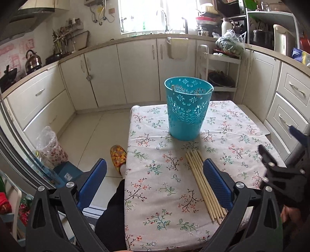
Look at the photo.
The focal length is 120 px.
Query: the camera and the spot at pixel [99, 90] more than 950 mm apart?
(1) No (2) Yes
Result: 2
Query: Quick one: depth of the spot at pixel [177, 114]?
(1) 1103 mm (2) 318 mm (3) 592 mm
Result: 2
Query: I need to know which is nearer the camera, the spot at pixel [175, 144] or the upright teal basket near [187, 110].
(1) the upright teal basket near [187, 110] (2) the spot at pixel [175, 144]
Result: 1
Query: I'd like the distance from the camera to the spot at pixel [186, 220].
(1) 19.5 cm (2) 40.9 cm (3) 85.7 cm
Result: 1
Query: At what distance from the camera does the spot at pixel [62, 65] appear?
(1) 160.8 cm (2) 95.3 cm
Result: 2
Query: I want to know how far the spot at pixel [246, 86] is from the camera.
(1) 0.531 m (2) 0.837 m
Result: 2
